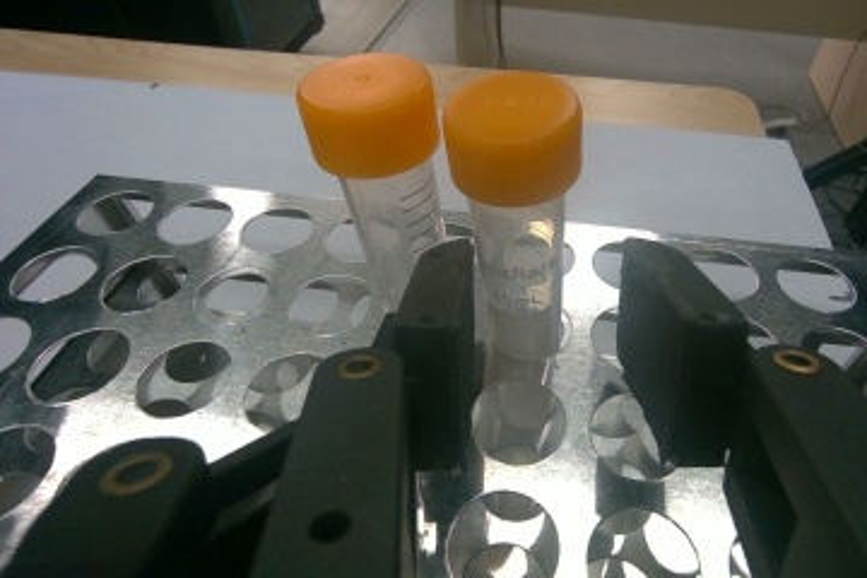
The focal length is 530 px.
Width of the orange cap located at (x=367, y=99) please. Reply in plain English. I'd say 20 mm.
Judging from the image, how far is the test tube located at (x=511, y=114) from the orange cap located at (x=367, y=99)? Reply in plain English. My estimate is 21 mm.
